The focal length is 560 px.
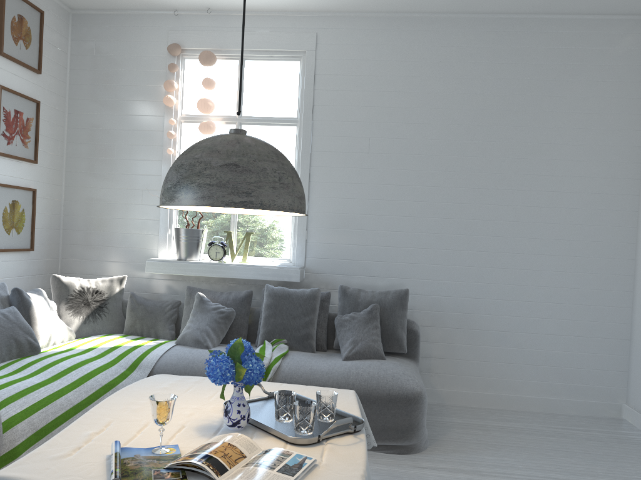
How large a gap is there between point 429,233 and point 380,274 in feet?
1.99

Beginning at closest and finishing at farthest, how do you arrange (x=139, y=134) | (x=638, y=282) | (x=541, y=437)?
(x=541, y=437) → (x=638, y=282) → (x=139, y=134)

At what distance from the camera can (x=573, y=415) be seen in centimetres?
507

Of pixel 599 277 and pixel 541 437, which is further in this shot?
pixel 599 277

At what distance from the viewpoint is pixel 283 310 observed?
4.79 meters

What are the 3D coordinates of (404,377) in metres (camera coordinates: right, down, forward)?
(0.62, 0.95, 4.14)

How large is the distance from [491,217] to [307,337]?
208 cm

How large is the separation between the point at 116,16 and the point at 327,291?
3.48m

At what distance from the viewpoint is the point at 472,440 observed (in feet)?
14.1

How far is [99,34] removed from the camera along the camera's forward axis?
559 cm

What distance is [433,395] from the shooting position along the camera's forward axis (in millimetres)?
5275

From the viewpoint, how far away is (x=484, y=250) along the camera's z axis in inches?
206

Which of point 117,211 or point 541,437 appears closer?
point 541,437

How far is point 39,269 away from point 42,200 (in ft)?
2.15

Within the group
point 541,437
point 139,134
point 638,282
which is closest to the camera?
point 541,437

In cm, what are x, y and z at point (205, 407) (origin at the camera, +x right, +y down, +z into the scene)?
(-52, 71, 249)

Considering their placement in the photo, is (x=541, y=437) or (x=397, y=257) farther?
(x=397, y=257)

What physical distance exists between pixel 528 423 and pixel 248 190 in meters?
3.88

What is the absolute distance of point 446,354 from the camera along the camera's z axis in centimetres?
528

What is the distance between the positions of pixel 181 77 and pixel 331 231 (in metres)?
2.16

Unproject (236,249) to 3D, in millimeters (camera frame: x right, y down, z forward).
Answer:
(-841, -4, 5546)

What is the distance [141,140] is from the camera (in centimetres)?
555

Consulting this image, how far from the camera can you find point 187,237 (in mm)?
5252
